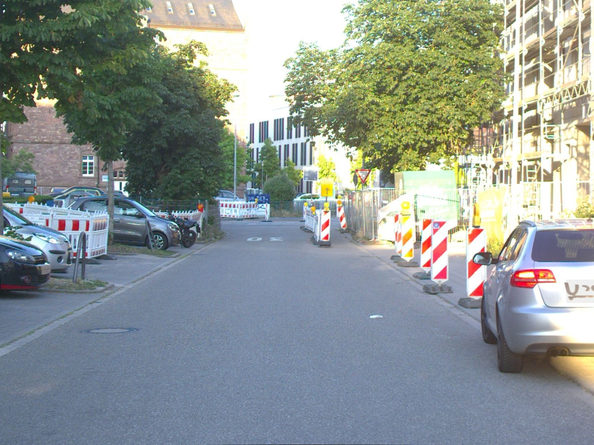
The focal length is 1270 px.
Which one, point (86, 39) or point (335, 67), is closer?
point (86, 39)

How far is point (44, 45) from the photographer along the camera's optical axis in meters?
22.3

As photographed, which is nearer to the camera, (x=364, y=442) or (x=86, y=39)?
(x=364, y=442)

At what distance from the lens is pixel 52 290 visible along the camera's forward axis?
1937 centimetres

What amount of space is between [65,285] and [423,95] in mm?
27986

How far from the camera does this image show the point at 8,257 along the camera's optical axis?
62.3 feet

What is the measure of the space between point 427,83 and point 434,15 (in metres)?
4.19

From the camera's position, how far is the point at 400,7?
4900 cm

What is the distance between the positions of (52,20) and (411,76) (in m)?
26.8

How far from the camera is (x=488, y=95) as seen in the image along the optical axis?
46.8 metres

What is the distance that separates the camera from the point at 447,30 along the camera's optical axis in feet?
159

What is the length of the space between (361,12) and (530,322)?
4003 centimetres

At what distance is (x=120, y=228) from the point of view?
116 feet

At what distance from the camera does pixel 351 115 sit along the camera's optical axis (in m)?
48.0

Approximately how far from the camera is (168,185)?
51.7 metres

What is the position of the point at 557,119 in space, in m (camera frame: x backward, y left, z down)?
(-50.07, -10.28, -4.05)

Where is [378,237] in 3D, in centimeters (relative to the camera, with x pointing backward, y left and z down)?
(-4894, -315, 57)

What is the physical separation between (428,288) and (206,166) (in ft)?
84.3

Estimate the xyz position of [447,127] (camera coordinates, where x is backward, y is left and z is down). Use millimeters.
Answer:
(-48461, -5729, -3592)

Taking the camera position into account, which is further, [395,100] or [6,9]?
[395,100]

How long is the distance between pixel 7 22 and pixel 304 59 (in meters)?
29.9

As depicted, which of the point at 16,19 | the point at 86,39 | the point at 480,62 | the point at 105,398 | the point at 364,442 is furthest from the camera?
the point at 480,62

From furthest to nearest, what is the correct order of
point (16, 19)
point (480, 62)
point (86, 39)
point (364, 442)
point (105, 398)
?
point (480, 62) > point (16, 19) > point (86, 39) > point (105, 398) > point (364, 442)
